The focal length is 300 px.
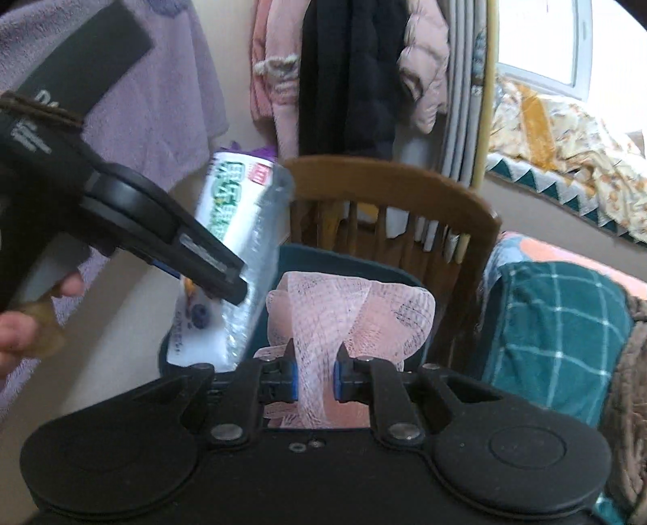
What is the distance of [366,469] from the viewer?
0.046m

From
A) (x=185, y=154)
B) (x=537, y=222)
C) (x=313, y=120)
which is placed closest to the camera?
(x=185, y=154)

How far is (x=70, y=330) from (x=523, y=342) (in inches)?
35.78

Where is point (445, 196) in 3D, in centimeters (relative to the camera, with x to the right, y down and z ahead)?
(18.4, -11.3, 40.1)

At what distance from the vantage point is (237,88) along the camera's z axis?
32.46 inches

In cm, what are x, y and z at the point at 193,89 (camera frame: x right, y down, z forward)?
(-26.1, -38.5, 50.2)

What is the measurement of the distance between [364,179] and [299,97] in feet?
2.000

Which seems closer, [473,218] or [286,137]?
[473,218]

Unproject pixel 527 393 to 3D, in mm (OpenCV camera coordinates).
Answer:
(287, 164, 317)

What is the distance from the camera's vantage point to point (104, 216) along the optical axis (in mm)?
100

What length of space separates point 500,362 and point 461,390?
0.397 metres

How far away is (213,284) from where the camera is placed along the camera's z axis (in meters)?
0.153

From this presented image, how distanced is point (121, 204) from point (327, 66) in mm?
779

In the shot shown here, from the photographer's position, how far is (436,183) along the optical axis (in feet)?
1.314

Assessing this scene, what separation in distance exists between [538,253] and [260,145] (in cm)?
98.4

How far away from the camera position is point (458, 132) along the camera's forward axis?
96.7 cm

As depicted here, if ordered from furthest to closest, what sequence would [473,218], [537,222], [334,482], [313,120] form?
[537,222]
[313,120]
[473,218]
[334,482]

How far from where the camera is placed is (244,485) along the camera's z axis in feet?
0.136

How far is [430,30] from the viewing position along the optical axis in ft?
2.069

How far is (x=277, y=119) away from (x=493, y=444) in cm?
107.0

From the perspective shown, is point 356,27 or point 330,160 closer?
point 330,160

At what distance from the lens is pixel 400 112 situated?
0.858 m

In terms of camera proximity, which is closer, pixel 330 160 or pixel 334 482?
pixel 334 482
